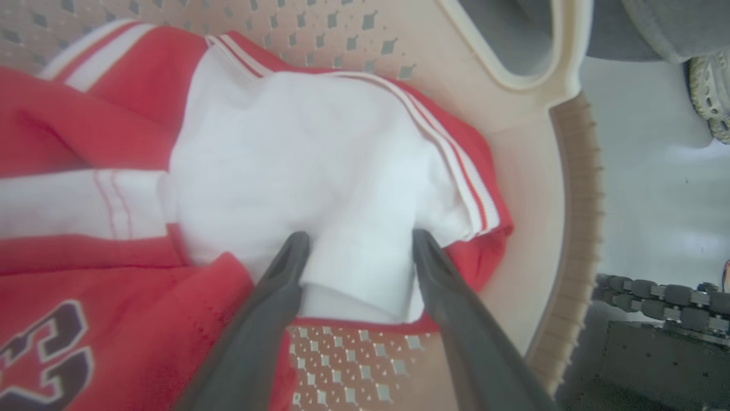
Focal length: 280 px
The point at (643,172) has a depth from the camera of 49.9 cm.
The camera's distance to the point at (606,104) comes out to 47.2 cm.
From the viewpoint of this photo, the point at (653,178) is 49.8 cm away.
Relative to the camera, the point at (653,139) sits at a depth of 52.4 cm.
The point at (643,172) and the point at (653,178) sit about 2.5 cm from each other.
